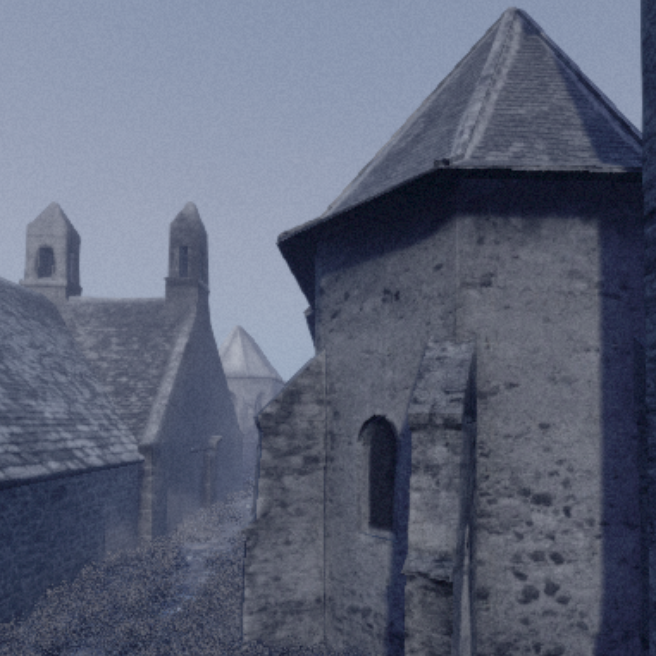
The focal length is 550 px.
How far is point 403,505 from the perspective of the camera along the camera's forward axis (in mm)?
7900

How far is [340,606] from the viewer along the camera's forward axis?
8.78m

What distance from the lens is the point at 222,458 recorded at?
26199 mm

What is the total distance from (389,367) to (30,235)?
70.8 ft

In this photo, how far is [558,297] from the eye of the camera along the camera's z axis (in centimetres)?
755

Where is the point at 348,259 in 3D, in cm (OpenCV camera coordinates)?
(39, -113, 967)

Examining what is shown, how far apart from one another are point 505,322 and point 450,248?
1.29 meters

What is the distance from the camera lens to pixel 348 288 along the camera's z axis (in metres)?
9.59

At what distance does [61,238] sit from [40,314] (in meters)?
4.79

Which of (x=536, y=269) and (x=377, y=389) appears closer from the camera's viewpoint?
(x=536, y=269)

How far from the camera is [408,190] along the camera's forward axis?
26.7 feet

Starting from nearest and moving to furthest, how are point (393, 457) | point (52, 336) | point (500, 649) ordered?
point (500, 649) < point (393, 457) < point (52, 336)

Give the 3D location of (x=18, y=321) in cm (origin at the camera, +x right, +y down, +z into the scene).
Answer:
(-976, -8, 1863)

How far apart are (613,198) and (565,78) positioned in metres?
2.75

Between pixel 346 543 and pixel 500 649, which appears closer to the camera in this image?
pixel 500 649

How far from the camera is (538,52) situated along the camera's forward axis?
32.5 feet

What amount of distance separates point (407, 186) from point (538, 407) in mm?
3545

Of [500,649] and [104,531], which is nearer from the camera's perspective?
[500,649]

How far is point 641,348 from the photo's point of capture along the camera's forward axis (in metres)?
7.24

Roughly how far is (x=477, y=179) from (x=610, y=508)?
492 cm

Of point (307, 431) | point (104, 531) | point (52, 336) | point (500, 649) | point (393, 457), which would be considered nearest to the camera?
point (500, 649)

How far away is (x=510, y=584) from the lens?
6905 millimetres

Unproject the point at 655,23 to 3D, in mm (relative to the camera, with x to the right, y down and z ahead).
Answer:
(4018, -3670, 6983)
